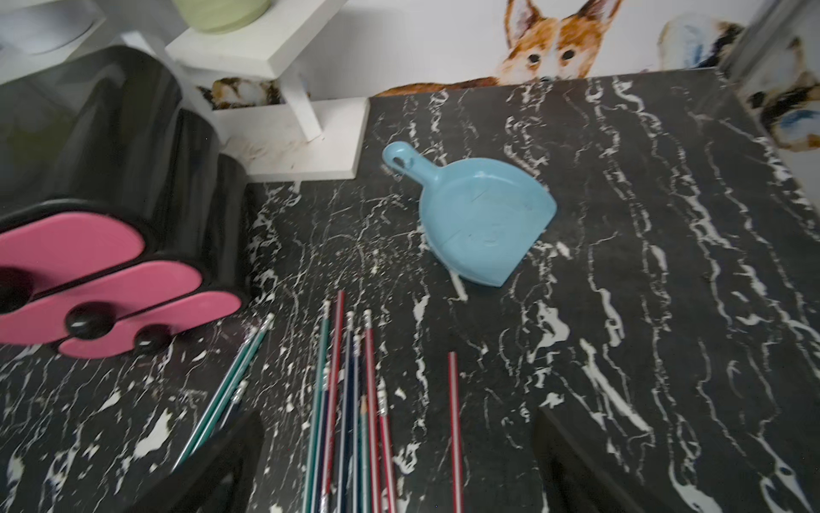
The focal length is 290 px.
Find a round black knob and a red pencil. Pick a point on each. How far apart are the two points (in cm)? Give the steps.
Round black knob: at (89, 319), depth ≈ 23.4 cm
Red pencil: at (340, 294), depth ≈ 31.3 cm
Offset across the image ≈ 18.9 cm
Depth offset = 31.3 − 23.4 = 7.9 cm
Total distance = √(offset across the image² + depth offset²) = √(18.9² + 7.9²) = 20.5 cm
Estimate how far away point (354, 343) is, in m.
0.287
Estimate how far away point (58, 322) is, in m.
0.245
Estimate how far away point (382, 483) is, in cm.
23.6
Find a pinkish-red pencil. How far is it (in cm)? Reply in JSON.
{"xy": [451, 357], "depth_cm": 26.8}
